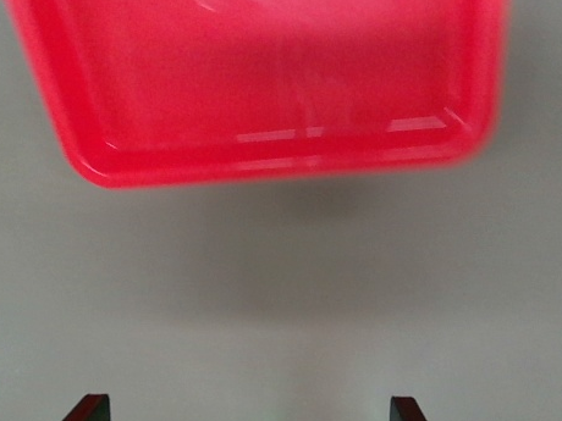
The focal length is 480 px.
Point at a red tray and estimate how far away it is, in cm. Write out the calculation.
Position in the image: (254, 51)
Edges: (27, 59), (502, 59)
Span in pixels = 502 − 27 = 475 px
Physical span ≈ 33.6 cm
Distance = focal length × physical span ÷ span in pixels = 480 × 33.6 ÷ 475 = 34.0 cm
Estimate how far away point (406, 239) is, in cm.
42.5
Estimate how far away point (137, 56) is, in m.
0.365
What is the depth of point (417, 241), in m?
0.424
